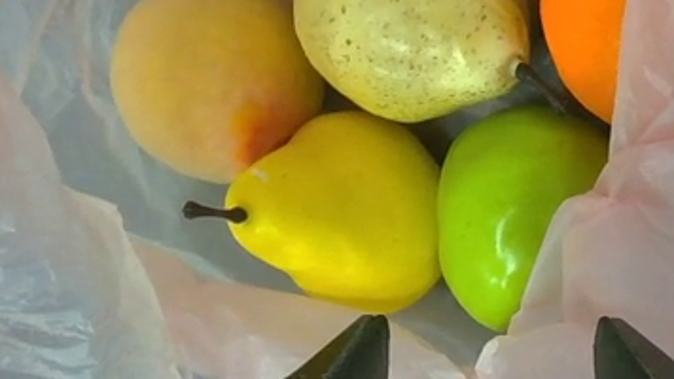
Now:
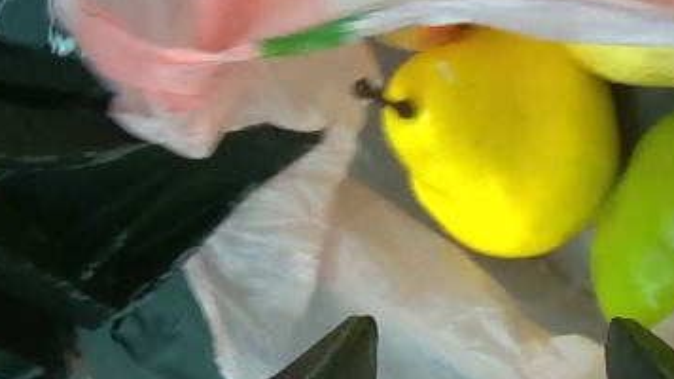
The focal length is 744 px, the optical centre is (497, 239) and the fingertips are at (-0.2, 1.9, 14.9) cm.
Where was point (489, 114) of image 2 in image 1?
[309, 191]
